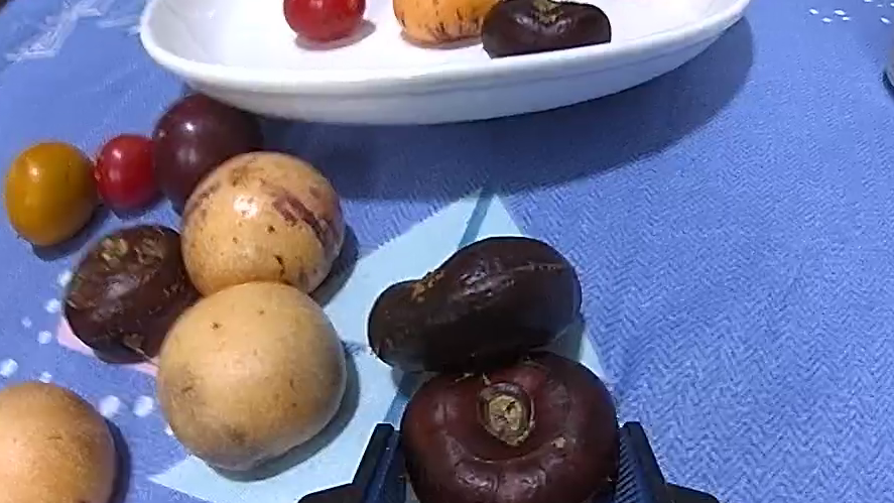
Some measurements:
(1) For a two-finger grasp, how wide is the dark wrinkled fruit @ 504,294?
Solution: ~2.2 cm.
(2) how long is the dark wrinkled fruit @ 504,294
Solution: ~4.5 cm.
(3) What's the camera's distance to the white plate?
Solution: ~23.7 cm.
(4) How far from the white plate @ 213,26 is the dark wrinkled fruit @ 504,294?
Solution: ~21.4 cm.
